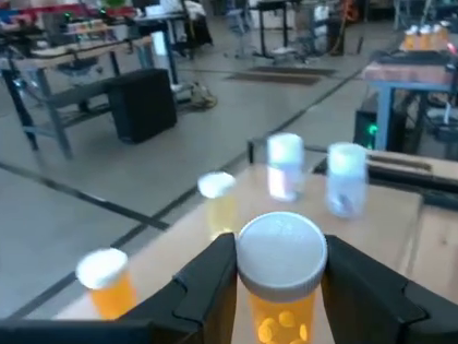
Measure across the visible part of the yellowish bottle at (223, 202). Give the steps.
Real span: about 2.3 cm
Opposite edges: (206, 207), (234, 200)
Span in pixels = sqrt((234 - 206)^2 + (207 - 200)^2) = 29 px
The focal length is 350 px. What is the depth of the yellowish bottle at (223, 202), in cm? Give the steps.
Distance = focal length * real span / span in pixels = 350 * 2.3 / 29 = 27.8 cm
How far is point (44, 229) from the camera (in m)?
2.142
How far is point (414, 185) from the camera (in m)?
0.618
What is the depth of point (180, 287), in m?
0.070
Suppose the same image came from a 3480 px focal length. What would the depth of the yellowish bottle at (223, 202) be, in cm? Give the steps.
Distance = focal length * real span / span in pixels = 3480 * 2.3 / 29 = 276.0 cm
